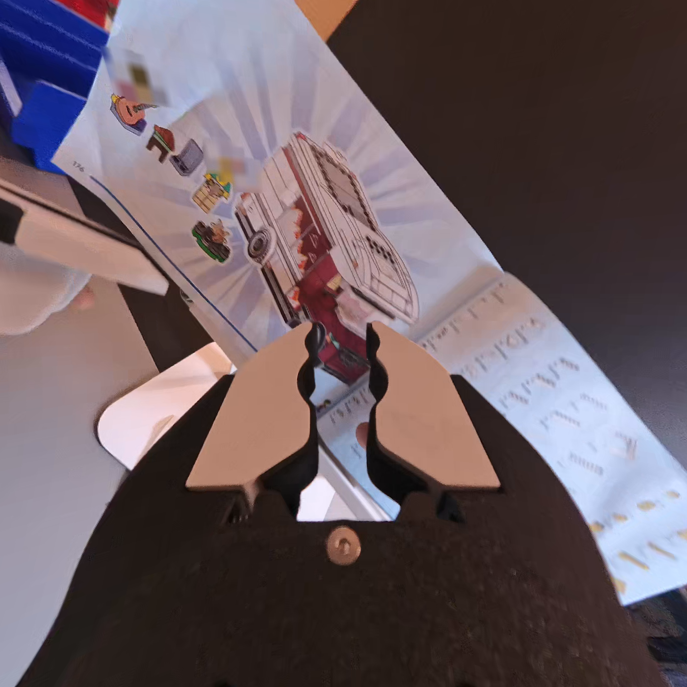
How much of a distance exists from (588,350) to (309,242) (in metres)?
0.146

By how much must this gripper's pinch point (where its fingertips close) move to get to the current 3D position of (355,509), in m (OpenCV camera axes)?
(0.007, 0.102, 0.018)

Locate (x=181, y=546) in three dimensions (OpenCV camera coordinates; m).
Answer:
(-0.030, 0.037, 0.053)

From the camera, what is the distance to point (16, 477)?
19.4 cm

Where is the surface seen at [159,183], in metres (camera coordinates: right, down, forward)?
(-0.102, -0.089, 0.160)

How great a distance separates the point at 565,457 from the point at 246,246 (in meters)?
0.198

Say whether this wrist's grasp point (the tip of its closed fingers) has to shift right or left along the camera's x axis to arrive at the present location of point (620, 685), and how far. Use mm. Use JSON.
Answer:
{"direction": "right", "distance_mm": 36}

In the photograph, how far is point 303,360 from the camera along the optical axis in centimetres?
10.1

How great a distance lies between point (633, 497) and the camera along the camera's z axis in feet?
0.469

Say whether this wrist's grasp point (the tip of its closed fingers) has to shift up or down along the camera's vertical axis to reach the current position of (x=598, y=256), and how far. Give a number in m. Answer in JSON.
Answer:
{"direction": "up", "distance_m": 0.031}

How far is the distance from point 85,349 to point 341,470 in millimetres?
261

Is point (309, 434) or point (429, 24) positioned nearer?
point (309, 434)

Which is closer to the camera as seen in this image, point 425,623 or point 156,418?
point 425,623

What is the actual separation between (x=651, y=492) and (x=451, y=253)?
0.501ft

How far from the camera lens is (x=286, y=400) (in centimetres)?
8.4

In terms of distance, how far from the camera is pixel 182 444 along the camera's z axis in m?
0.071

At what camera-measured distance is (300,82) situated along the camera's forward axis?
14.1 cm

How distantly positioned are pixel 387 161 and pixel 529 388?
0.423 ft

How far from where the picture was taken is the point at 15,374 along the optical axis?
0.223m

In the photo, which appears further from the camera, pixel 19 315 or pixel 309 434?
pixel 19 315

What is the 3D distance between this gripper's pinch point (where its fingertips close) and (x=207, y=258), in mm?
89

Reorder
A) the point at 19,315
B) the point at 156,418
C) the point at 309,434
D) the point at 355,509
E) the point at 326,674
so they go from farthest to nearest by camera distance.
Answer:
the point at 156,418
the point at 355,509
the point at 19,315
the point at 309,434
the point at 326,674

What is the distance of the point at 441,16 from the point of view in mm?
131

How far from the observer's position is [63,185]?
13.50 inches

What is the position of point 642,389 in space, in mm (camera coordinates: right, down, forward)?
(137, 21, 133)

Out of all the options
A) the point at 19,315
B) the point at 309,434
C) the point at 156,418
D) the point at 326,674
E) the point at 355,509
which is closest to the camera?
the point at 326,674

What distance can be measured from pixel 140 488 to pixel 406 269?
0.434ft
